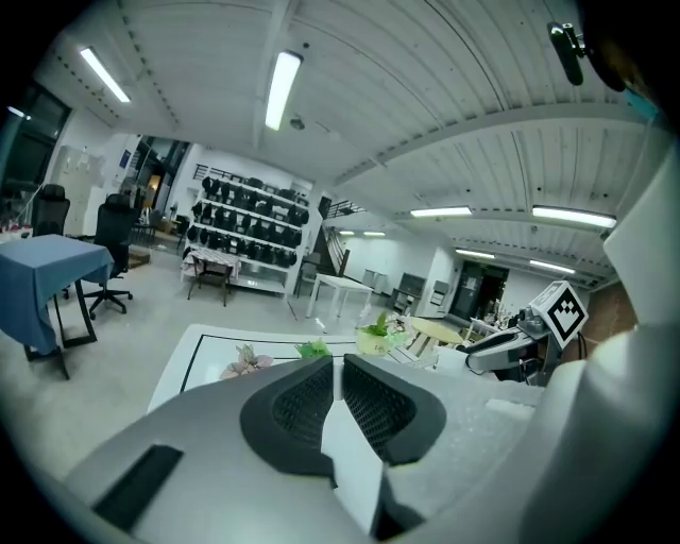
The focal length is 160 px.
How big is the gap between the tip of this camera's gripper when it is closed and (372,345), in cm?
48.3

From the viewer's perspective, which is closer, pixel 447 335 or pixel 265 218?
pixel 447 335

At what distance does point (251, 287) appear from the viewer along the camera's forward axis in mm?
2881

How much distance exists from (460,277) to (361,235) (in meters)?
4.197

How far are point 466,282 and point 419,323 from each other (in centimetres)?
535.8

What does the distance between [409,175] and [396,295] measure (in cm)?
365.6

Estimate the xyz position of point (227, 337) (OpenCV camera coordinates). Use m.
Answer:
(-0.315, 0.180, 0.390)

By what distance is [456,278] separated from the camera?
5303mm

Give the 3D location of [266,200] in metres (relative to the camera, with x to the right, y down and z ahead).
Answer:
(-1.315, -1.365, 2.643)

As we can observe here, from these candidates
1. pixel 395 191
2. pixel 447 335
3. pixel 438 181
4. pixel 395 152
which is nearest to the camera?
pixel 447 335

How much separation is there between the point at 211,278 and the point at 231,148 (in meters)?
2.669

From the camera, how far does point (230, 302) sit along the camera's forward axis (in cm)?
221.6

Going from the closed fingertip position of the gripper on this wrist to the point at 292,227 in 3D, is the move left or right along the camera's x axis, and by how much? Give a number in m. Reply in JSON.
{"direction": "left", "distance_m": 0.867}

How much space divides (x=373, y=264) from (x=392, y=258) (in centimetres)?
75.0

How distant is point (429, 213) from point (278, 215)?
9.622 ft

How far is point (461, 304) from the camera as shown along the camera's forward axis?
16.813 ft

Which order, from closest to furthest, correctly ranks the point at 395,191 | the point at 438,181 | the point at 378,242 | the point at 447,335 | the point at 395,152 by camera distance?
the point at 447,335
the point at 395,152
the point at 438,181
the point at 395,191
the point at 378,242

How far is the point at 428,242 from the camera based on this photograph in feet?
15.123

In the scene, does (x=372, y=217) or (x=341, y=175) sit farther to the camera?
(x=372, y=217)

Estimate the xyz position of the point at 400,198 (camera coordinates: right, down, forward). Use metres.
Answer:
(1.474, -1.828, 3.475)

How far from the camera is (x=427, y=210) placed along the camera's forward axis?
2.784 metres

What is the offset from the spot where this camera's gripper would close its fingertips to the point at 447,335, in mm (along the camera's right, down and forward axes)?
(1022, 516, 1176)

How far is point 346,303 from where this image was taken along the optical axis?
4.325m

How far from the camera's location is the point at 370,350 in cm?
53.7

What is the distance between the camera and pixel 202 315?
5.298ft

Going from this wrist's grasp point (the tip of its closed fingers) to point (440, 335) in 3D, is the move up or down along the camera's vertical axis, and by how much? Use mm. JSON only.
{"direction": "down", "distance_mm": 486}

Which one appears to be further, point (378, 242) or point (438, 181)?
point (378, 242)
